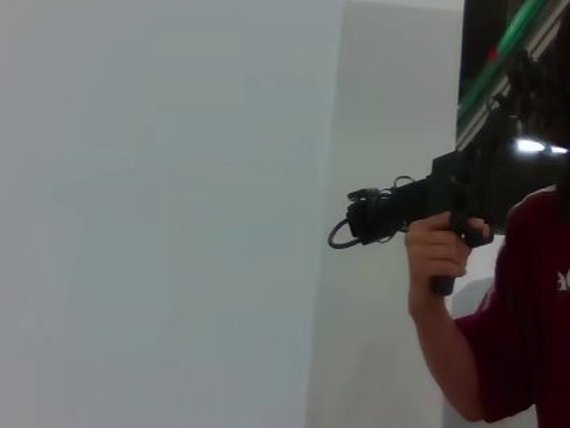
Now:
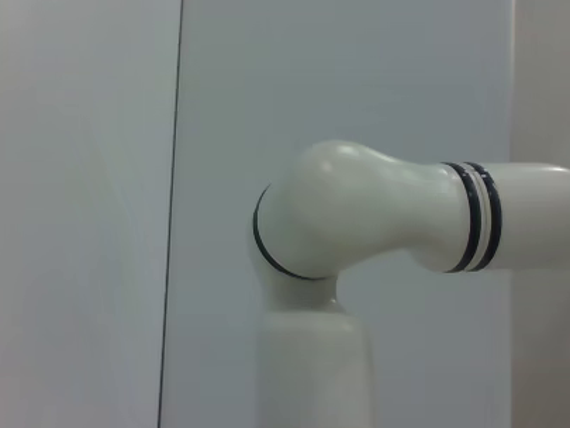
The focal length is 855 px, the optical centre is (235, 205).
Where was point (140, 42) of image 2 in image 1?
out of view
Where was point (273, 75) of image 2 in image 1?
[53, 171]
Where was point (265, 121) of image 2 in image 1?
[34, 227]
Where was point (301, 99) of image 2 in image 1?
[84, 205]
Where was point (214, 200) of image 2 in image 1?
out of view
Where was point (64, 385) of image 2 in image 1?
out of view
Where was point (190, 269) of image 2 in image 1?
out of view
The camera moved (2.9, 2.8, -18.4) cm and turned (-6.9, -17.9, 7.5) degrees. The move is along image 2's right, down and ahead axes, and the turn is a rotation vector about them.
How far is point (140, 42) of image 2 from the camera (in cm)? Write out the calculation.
Match in image 1: out of view, so can't triangulate
Depth: about 94.0 cm
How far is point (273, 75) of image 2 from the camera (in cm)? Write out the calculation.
Match in image 1: (53, 171)
Lens distortion: small
With the camera's turn undone = (53, 171) rotated by (6.9, 17.9, -7.5) degrees = (312, 74)
Disparity in x = 312 - 273 = 39 px
Pixels from centre = 312 - 235 = 77 px
Depth = (focal length * move right - pixels from centre * move ahead) / disparity = (855 * 2.9 - 77 * (-18.4)) / 39 = (2479.5 - (-1416.8)) / 39 = 3896.3 / 39 = 99.9 cm
